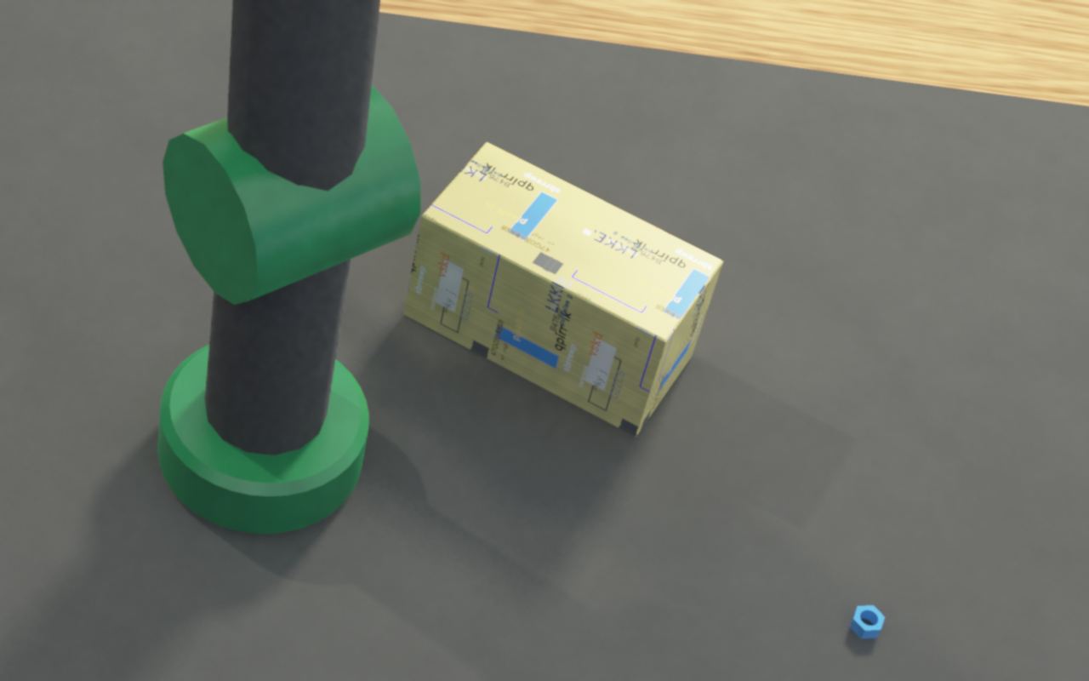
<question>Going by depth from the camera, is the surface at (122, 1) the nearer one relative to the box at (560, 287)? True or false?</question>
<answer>false</answer>
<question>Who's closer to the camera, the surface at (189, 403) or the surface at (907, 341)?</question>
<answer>the surface at (189, 403)</answer>
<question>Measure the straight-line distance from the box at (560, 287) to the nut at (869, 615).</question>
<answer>about 7.9 inches</answer>
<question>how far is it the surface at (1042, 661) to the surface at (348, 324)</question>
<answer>about 14.0 inches</answer>
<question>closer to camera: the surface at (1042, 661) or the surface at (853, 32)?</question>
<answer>the surface at (1042, 661)</answer>
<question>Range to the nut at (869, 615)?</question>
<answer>about 38.8 inches</answer>
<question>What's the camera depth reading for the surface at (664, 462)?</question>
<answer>about 40.5 inches</answer>
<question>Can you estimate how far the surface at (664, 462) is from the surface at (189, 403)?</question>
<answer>about 8.8 inches</answer>
